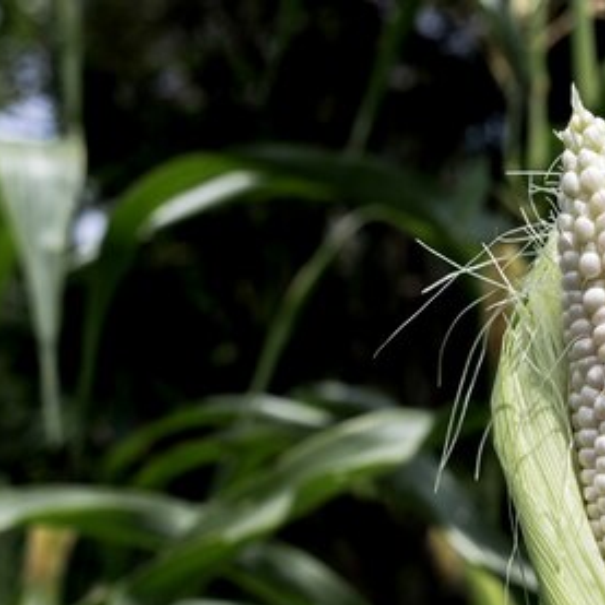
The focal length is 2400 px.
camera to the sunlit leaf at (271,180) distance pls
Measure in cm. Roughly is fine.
approximately 158cm
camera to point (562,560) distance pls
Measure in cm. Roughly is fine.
approximately 104cm
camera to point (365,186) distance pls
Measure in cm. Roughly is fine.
approximately 155cm
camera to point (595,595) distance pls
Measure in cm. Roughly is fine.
approximately 103cm
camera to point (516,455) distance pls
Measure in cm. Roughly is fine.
approximately 106cm
